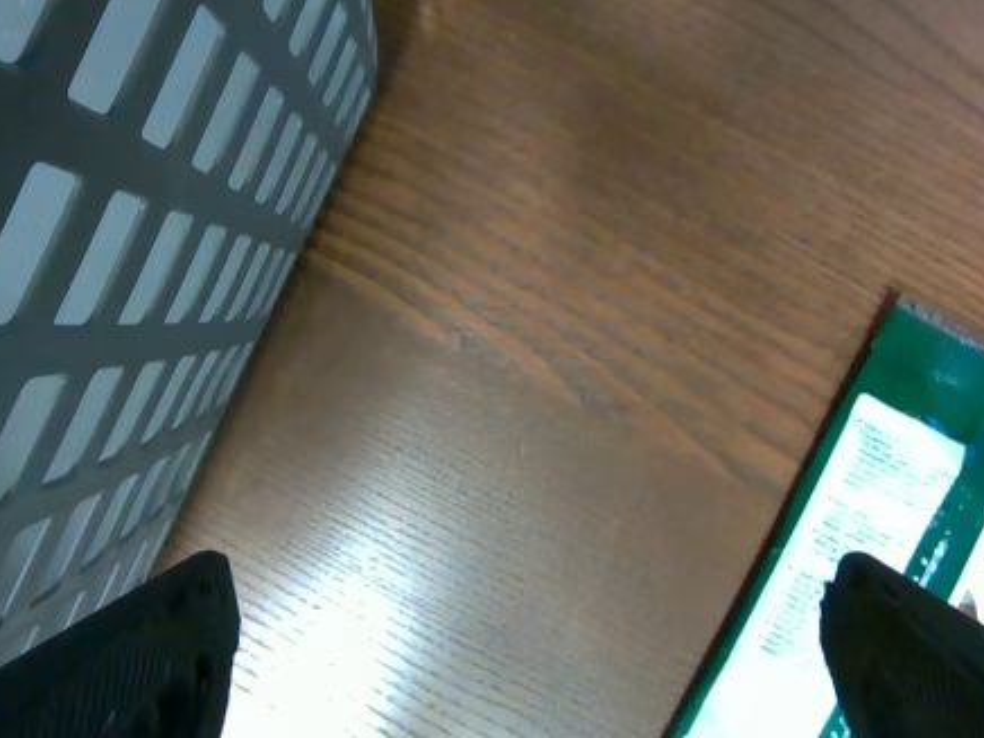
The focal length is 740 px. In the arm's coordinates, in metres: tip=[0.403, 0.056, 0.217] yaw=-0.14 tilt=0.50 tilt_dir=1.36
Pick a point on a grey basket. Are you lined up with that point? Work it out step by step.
Grey basket: at (89, 84)
Where the gripper would land: (505, 431)
Error right in the picture ≈ -0.065 m
Error up in the picture ≈ 0.071 m
Picture right, in the arm's axes = (cos(yaw), sin(yaw)) = (cos(-0.14), sin(-0.14)) = (0.990, -0.140)
Picture up, in the arm's axes = (-sin(yaw), cos(yaw)) = (0.140, 0.990)
Move = error right × picture right + error up × picture up = -0.065 × (0.990, -0.140) + 0.071 × (0.140, 0.990) = (-0.054, 0.079) m
New position = tip + move = (0.403, 0.056) + (-0.054, 0.079) = (0.349, 0.135) m
Distance to move = √((-0.054)² + 0.079²) = 0.096 m
Lined up (within 0.02 m)? 0.096 ≥ 0.02, so no
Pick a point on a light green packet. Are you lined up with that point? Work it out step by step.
Light green packet: at (982, 477)
Where the gripper would land: (505, 431)
Error right in the picture ≈ 0.205 m
Error up in the picture ≈ -0.017 m
Picture right, in the arm's axes = (cos(yaw), sin(yaw)) = (cos(-0.14), sin(-0.14)) = (0.990, -0.140)
Picture up, in the arm's axes = (-sin(yaw), cos(yaw)) = (0.140, 0.990)
Move = error right × picture right + error up × picture up = 0.205 × (0.990, -0.140) + (-0.017) × (0.140, 0.990) = (0.201, -0.046) m
New position = tip + move = (0.403, 0.056) + (0.201, -0.046) = (0.604, 0.010) m
Distance to move = √(0.201² + (-0.046)²) = 0.206 m
Lined up (within 0.02 m)? 0.206 ≥ 0.02, so no
